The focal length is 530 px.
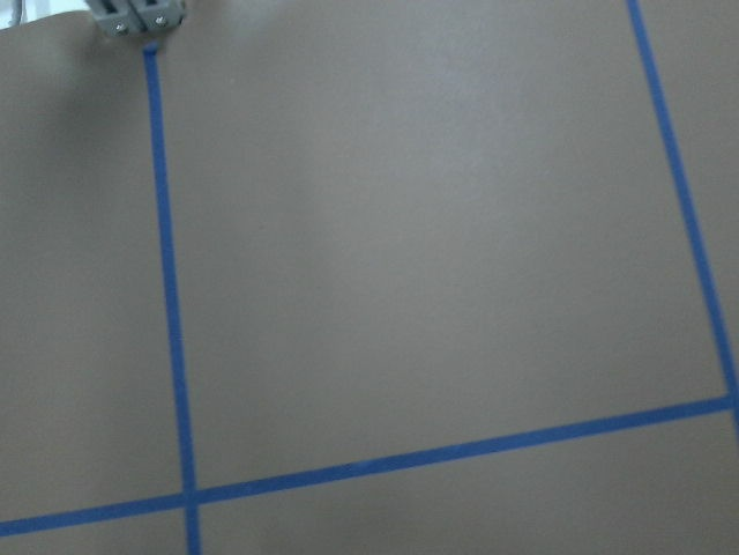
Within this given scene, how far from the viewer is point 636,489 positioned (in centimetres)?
35.7

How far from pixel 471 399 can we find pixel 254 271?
0.183 metres

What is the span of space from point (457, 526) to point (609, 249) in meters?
0.223

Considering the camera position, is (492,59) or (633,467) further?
(492,59)

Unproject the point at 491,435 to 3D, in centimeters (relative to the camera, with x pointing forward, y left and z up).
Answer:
(36.8, -8.4, -11.0)

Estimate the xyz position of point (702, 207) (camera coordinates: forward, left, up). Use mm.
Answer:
(394, -247, 50)

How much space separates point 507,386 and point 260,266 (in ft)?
0.653

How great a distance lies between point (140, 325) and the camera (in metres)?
0.394

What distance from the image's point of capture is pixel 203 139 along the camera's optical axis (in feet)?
1.378

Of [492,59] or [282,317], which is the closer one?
[282,317]

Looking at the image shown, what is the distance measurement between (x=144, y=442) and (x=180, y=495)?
4.5 centimetres

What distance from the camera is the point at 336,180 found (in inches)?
16.08

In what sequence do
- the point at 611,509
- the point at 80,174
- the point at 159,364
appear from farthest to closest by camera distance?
the point at 80,174 > the point at 159,364 > the point at 611,509

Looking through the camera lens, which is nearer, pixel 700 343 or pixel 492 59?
pixel 700 343

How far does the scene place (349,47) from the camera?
16.85 inches

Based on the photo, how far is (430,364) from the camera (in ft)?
1.245

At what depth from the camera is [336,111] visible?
0.418m

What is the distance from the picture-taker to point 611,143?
40.3 cm

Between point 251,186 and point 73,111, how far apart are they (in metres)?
0.163

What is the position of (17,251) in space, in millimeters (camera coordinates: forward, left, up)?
(409, 271, 19)

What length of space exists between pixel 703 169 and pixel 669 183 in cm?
2.9

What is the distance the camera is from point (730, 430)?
36.2 cm

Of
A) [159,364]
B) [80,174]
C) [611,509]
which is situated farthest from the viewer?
[80,174]
